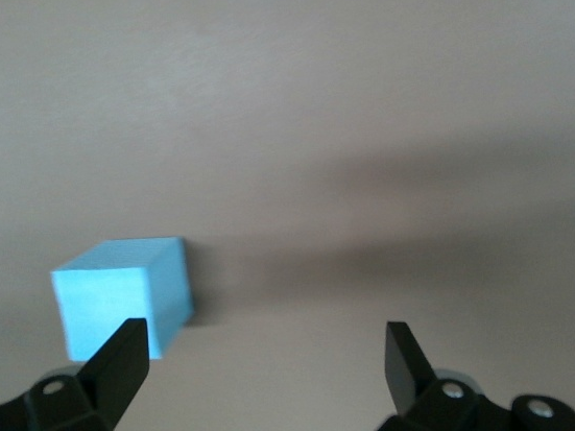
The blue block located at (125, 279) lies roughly 11cm from the fingertips.
